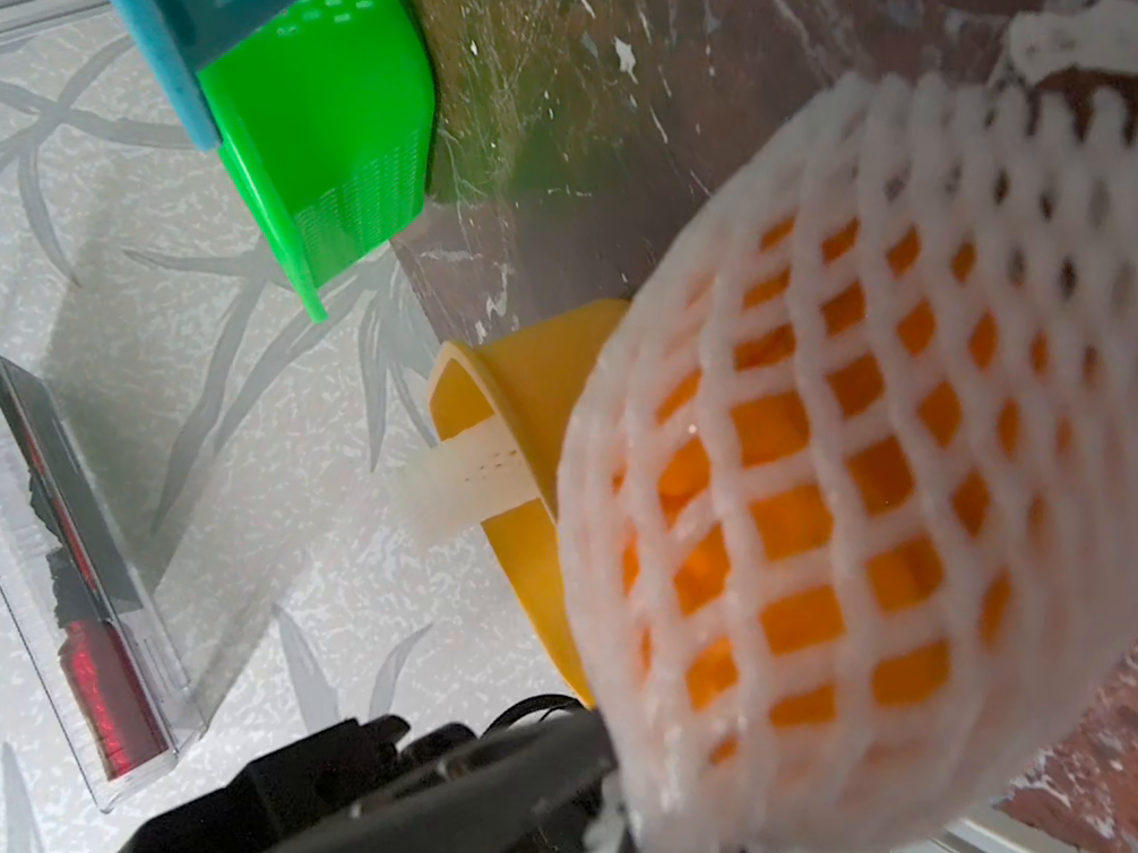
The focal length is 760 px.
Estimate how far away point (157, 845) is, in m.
0.137
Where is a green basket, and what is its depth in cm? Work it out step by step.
Location: (318, 93)
Endpoints: (241, 193), (432, 89)
Apparent span = √((432 - 241)² + (193 - 89)²) = 217 px
True span ≈ 9.9 cm
Depth = focal length · true span / apparent span = 760 · 9.9 / 217 = 34.7 cm
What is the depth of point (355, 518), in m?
0.768
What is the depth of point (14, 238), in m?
0.708
